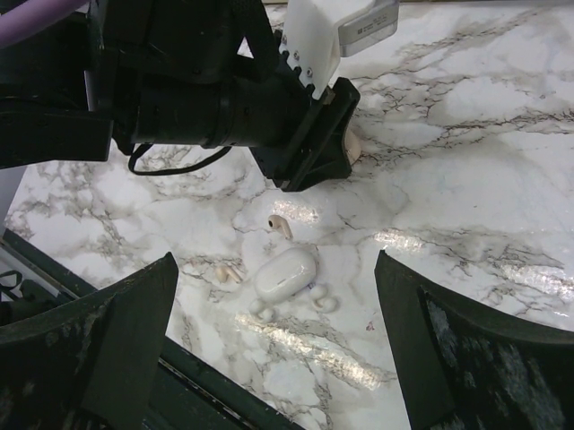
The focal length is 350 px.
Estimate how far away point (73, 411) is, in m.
0.079
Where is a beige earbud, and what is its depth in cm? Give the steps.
Location: (278, 223)
Edge pixels: (269, 217), (292, 233)
Apparent span = √((292 - 269)² + (233 - 217)²) = 28 px
True span ≈ 2.9 cm
Depth = focal length × true span / apparent span = 350 × 2.9 / 28 = 36.2 cm
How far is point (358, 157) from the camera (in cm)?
35.4
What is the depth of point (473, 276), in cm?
28.5
